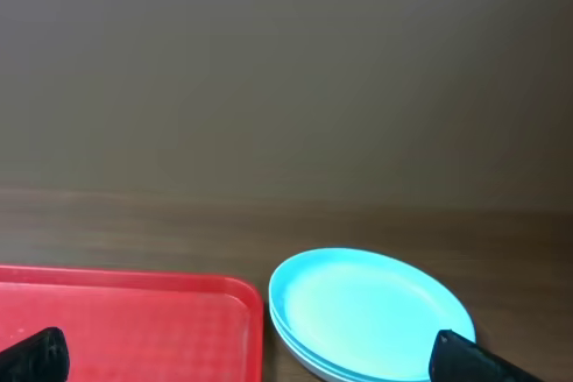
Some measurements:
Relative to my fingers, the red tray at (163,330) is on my left.
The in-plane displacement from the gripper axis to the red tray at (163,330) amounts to 80 mm to the left and 175 mm down.
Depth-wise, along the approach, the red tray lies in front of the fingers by 197 mm.
